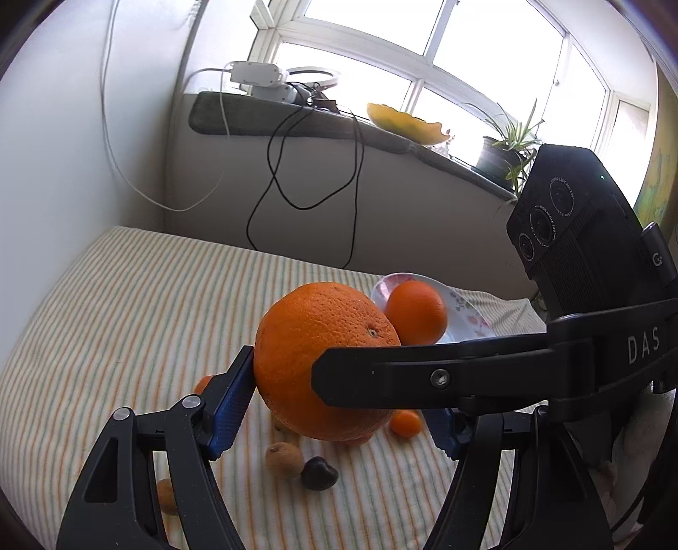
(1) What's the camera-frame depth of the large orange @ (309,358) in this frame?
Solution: About 8.6 centimetres.
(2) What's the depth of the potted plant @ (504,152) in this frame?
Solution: About 46.5 centimetres.
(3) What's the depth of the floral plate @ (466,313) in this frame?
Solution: About 32.6 centimetres.
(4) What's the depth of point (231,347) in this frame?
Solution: About 21.4 centimetres.
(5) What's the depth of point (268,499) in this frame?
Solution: About 12.3 centimetres.
